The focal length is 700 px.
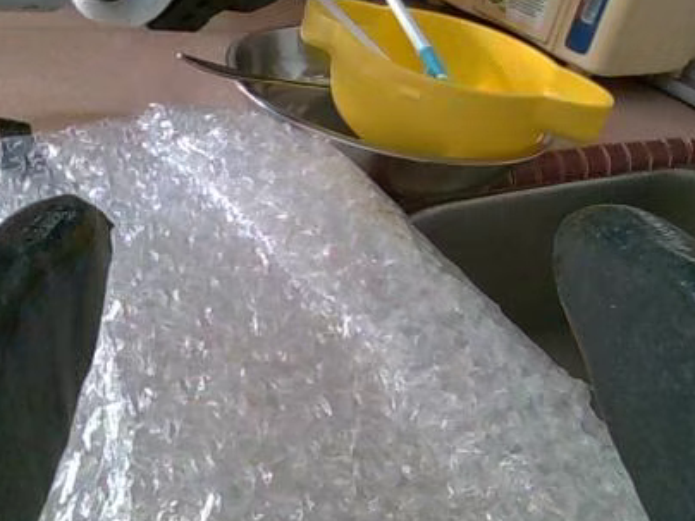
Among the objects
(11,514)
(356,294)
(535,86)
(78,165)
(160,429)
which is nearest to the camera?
(11,514)

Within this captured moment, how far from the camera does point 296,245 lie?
22.5 centimetres

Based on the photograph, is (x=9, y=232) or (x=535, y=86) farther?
(x=535, y=86)

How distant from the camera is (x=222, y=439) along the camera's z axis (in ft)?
0.53

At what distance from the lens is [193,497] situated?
0.15 metres

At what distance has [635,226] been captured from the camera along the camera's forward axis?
89 mm

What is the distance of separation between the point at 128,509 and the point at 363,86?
0.642 ft

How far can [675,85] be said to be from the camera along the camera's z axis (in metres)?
0.51

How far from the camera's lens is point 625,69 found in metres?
0.46

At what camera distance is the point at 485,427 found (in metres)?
0.18

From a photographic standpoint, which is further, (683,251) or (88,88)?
(88,88)

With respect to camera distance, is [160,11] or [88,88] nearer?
[160,11]

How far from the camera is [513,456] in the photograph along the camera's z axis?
174 mm

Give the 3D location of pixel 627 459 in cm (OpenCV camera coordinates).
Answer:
(3.4, 2.4, 8.9)

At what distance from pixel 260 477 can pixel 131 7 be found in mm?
192

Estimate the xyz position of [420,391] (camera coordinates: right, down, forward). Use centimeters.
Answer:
(1.8, 3.4, 18.5)

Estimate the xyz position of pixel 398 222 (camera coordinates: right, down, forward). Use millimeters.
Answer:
(17, -14, 242)

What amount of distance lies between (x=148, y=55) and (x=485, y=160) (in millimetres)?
209

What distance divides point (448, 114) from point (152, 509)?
0.627 ft

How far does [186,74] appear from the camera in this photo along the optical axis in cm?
37.3

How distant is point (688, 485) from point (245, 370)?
121 millimetres

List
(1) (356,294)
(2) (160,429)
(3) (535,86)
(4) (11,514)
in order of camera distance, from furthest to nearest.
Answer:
(3) (535,86) > (1) (356,294) > (2) (160,429) > (4) (11,514)

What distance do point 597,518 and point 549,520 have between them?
12 millimetres
